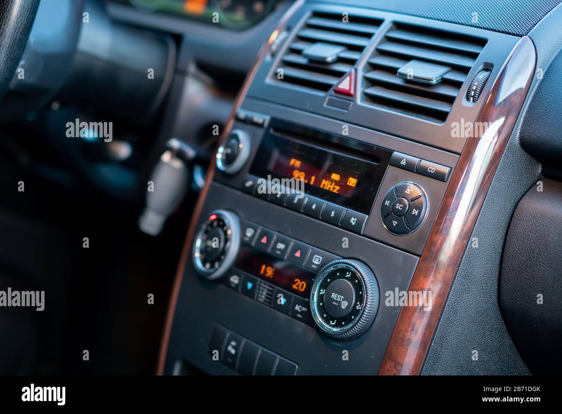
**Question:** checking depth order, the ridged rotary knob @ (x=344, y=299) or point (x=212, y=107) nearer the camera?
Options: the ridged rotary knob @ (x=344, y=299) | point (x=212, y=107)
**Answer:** the ridged rotary knob @ (x=344, y=299)

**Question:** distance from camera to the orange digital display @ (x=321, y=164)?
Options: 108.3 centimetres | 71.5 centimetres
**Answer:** 71.5 centimetres

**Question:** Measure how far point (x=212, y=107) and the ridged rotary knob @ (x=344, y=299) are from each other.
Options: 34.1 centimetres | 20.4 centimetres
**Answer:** 34.1 centimetres

